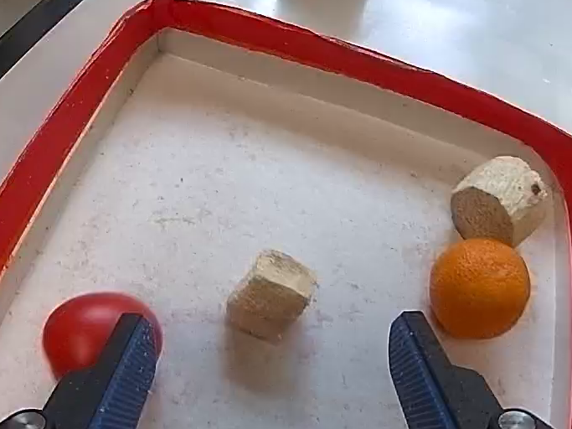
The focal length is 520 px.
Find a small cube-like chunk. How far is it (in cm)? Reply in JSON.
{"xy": [272, 294], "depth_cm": 14.3}
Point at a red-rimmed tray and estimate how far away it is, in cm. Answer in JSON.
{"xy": [96, 110], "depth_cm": 18.1}
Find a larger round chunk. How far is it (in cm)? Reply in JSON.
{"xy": [500, 199], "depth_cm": 16.1}
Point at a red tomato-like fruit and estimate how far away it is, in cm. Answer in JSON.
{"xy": [85, 329], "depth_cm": 12.4}
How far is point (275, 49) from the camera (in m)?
0.205
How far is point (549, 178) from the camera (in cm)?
20.7
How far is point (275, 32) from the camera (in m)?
0.200
